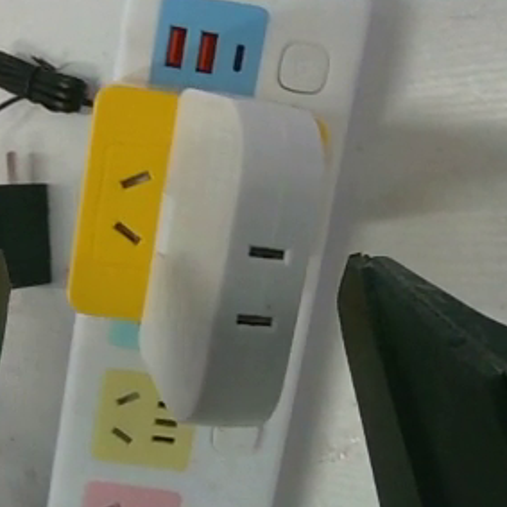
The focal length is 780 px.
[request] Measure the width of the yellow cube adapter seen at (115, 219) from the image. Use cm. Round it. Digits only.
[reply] 2
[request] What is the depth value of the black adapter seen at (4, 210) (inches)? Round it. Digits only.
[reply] 14
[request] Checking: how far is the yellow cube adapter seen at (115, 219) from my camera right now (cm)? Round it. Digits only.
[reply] 19
